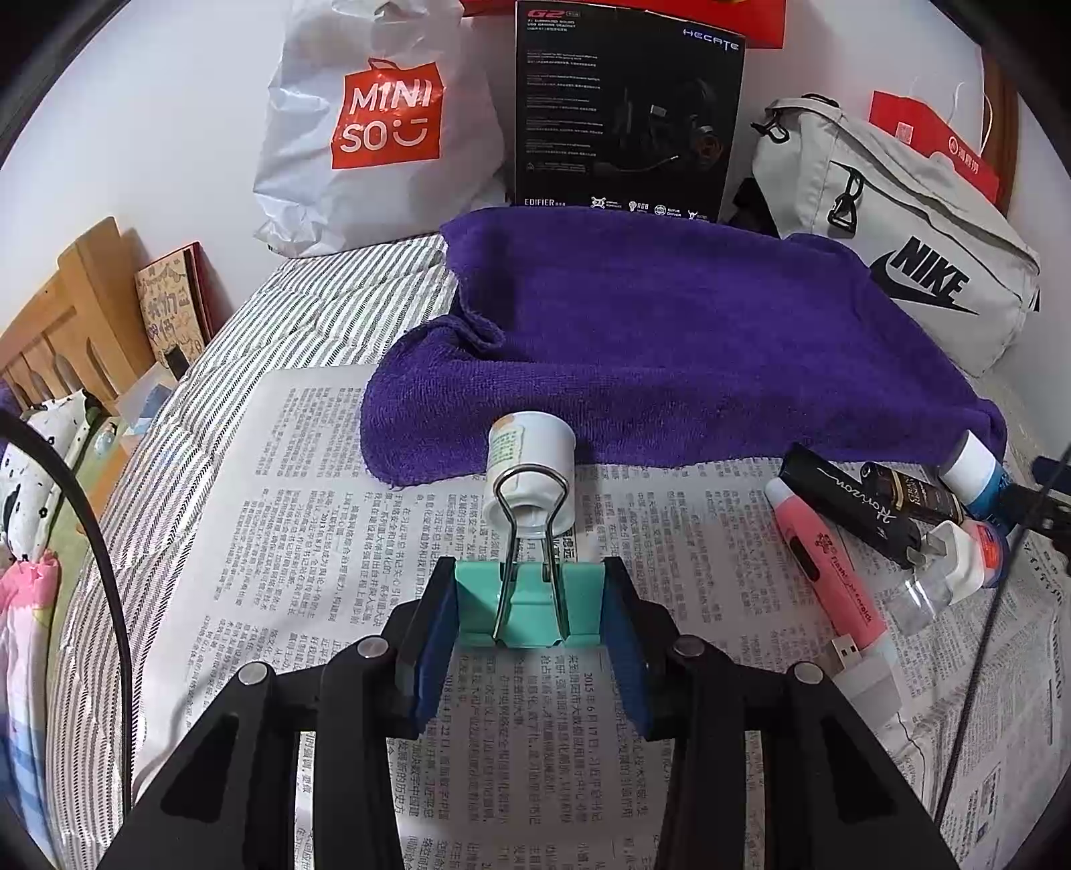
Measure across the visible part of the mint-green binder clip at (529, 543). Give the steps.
Actual span ≈ 5.3 cm
Edge pixels: (529, 464), (529, 648)
Span in the image = 648 − 464 = 184 px
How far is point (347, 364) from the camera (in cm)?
20.2
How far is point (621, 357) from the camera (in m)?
0.189
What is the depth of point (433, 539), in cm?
13.5
